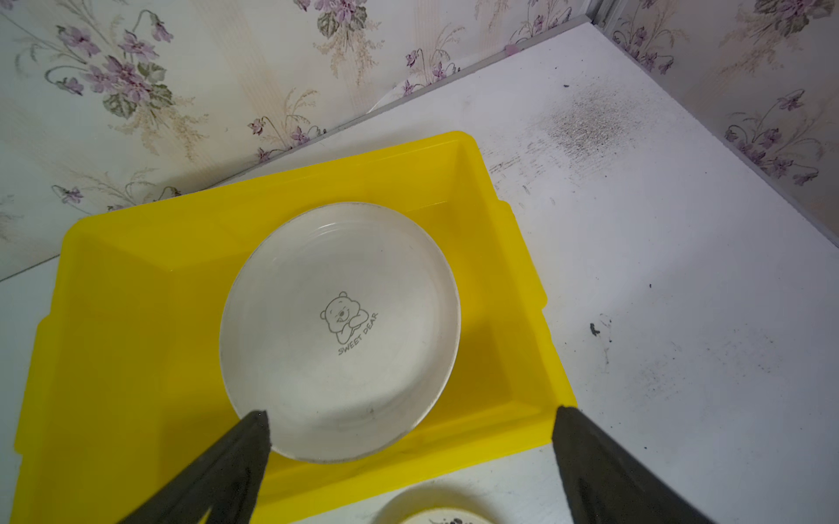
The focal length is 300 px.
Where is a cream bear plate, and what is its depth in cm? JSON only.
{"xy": [339, 339], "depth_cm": 26.2}
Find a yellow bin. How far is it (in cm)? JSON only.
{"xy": [126, 405], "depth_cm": 26.3}
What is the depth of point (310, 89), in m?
0.385
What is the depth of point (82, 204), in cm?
35.0
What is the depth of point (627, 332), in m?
0.305
